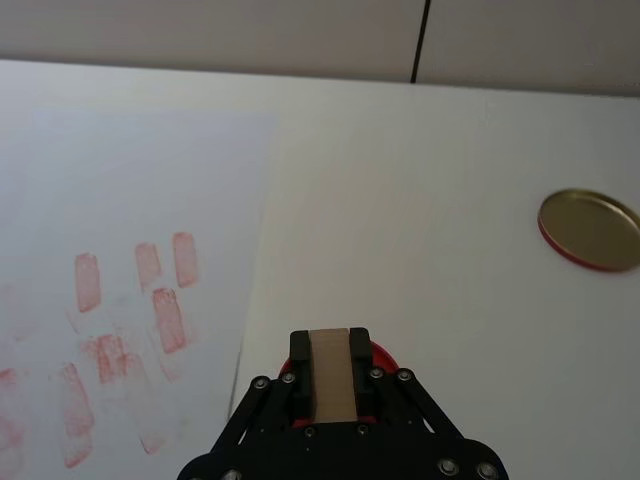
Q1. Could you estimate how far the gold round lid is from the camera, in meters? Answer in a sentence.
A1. It's roughly 0.255 m from the lens.

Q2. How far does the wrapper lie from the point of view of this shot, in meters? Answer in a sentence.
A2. This image doesn't seem to have a wrapper in it.

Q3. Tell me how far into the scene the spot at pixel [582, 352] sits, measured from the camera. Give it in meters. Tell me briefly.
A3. 0.208 m.

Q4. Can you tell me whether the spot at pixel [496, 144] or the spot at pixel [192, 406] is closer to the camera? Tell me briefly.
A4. The spot at pixel [192, 406].

